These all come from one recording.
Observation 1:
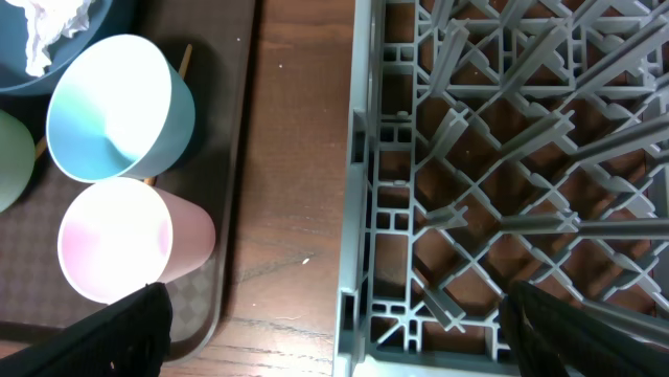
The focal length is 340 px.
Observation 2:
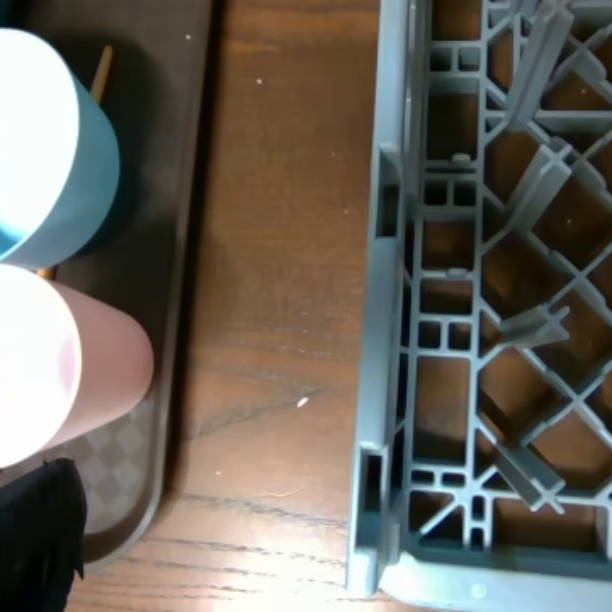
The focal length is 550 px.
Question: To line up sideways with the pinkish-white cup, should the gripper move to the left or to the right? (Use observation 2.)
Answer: Left.

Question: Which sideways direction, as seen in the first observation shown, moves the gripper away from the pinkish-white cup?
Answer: Right.

